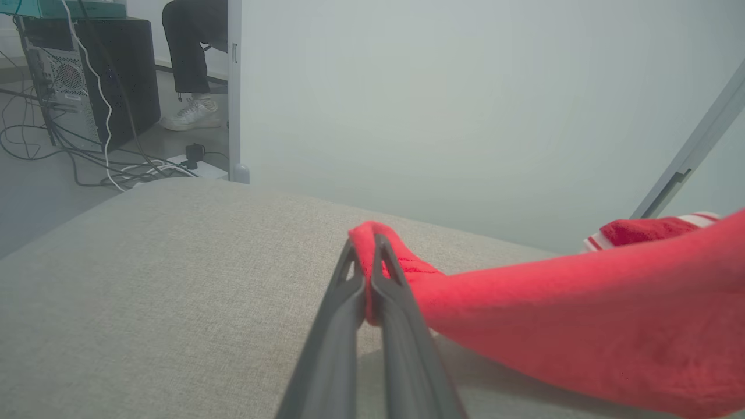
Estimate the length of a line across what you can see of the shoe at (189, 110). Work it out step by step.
Real size ≈ 15.0 cm
Endpoints: (188, 98), (191, 128)
Size in the image = √((191 − 188)² + (128 − 98)²) = 30 px
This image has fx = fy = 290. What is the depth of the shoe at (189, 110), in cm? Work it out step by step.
Depth = focal length × real size ÷ size in the image = 290 × 15.0 ÷ 30 = 145.0 cm
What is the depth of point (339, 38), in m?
0.549
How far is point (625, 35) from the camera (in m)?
0.505
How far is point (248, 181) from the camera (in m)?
0.717
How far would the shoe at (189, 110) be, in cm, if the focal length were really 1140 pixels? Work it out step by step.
Depth = focal length × real size ÷ size in the image = 1140 × 15.0 ÷ 30 = 570.0 cm
